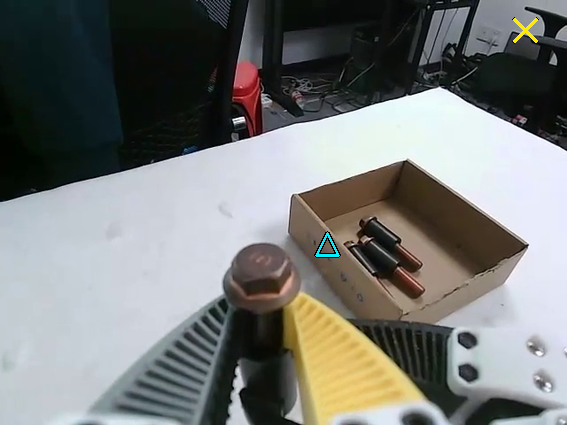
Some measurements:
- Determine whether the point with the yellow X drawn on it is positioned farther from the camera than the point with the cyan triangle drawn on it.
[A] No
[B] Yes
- [B]
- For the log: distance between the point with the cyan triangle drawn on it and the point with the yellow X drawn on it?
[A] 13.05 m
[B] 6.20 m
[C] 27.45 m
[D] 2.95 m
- [D]
